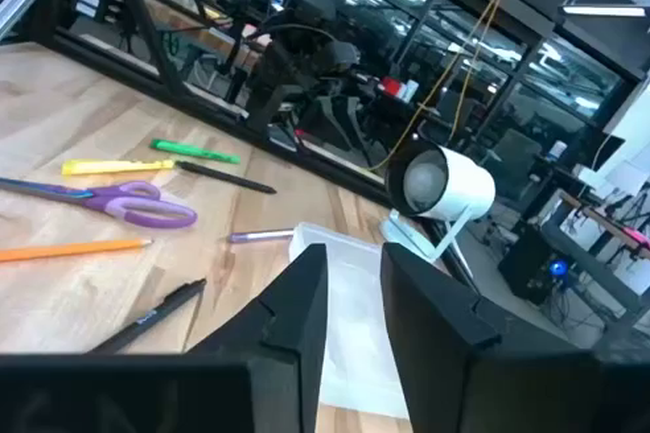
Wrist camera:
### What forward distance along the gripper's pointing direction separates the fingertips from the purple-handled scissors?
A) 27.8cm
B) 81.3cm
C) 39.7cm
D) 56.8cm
A

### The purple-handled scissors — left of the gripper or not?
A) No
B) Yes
B

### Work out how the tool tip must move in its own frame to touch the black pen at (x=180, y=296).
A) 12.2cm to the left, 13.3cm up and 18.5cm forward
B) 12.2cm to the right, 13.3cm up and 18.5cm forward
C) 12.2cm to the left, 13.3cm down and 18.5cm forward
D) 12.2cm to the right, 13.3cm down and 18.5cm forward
C

